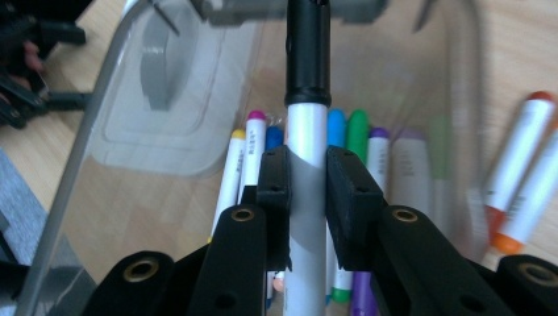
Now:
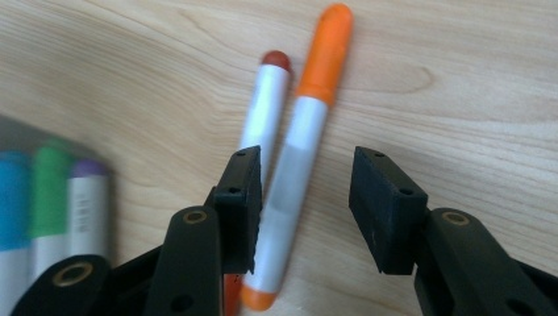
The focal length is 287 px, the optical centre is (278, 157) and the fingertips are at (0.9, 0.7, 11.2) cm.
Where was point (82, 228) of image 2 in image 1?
[380, 171]
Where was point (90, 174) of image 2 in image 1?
[385, 137]
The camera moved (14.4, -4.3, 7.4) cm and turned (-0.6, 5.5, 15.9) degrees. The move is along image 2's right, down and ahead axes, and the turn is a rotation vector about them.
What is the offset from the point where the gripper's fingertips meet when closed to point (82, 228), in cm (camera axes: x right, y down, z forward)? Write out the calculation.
Same point in image 1: (380, 171)
Lens distortion: small
Corrected for the turn = (380, 171) rotated by (0.6, -5.5, -15.9) degrees = (350, 144)
Parallax in x = 350 - 82 = 268 px
Pixels from centre = 350 - 278 = 72 px
Depth = (focal length × move right - pixels from centre × move ahead) / parallax = (287 × 14.4 - 72 × 7.4) / 268 = (4132.8 - 532.8) / 268 = 3600 / 268 = 13.4 cm
Right of the camera = (x - centre x) × depth / focal length = (82 - 278) × 13.4 / 287 = -9.2 cm
Down from the camera = (y - centre y) × depth / focal length = (228 - 157) × 13.4 / 287 = 3.3 cm
From the fingertips = (right, down, depth) - fingertips = (-9.2, 3.3, 13.4) - (0.9, 0.7, 11.2) = (-10.1, 2.6, 2.2) cm
Between the fingers? no
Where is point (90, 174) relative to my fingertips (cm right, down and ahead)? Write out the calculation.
Same point in image 1: (385, 137)
Lens distortion: small
Corrected for the turn = (385, 137) rotated by (0.6, -5.5, -15.9) degrees = (345, 111)
Parallax in x = 345 - 90 = 255 px
Pixels from centre = 345 - 278 = 67 px
Depth = (focal length × move right - pixels from centre × move ahead) / parallax = (287 × 14.4 - 67 × 7.4) / 255 = (4132.8 - 495.8) / 255 = 3637 / 255 = 14.3 cm
Right of the camera = (x - centre x) × depth / focal length = (90 - 278) × 14.3 / 287 = -9.4 cm
Down from the camera = (y - centre y) × depth / focal length = (174 - 157) × 14.3 / 287 = 0.8 cm
From the fingertips = (right, down, depth) - fingertips = (-9.4, 0.8, 14.3) - (0.9, 0.7, 11.2) = (-10.3, 0.1, 3.1) cm
Between the fingers? no
